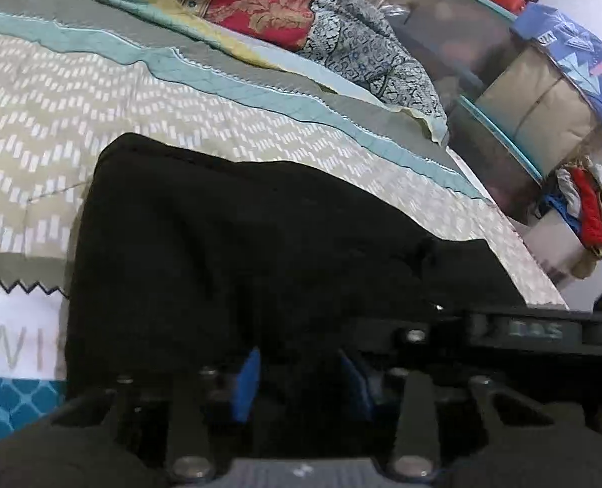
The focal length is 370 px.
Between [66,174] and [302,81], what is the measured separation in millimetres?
460

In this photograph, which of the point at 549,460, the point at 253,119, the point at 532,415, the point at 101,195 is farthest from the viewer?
the point at 253,119

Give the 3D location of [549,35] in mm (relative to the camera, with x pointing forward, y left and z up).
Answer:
(765, -699, 609)

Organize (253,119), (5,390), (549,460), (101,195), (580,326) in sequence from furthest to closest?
(253,119) > (101,195) > (580,326) > (5,390) > (549,460)

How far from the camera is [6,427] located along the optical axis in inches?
3.36

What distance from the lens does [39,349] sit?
116mm

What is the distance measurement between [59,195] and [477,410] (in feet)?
0.685

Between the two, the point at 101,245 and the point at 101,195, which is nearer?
the point at 101,245

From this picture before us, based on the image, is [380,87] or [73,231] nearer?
[73,231]

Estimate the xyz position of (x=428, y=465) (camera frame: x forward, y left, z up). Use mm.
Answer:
(56, -23, -39)

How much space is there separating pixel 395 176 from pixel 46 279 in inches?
17.82

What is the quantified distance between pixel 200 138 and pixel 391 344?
0.230m

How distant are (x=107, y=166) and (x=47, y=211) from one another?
0.131 ft

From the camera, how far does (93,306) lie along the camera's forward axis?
12.8 centimetres

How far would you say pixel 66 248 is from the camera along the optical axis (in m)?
0.155

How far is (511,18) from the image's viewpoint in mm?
931

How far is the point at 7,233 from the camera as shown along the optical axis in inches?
5.38

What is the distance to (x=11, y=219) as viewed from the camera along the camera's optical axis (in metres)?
0.143

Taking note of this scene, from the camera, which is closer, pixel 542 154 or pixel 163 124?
pixel 163 124

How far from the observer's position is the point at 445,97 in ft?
3.542

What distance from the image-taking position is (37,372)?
0.359ft

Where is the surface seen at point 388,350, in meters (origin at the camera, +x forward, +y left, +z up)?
(0.159, -0.039, -0.047)

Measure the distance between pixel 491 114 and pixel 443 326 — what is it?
103.3 cm
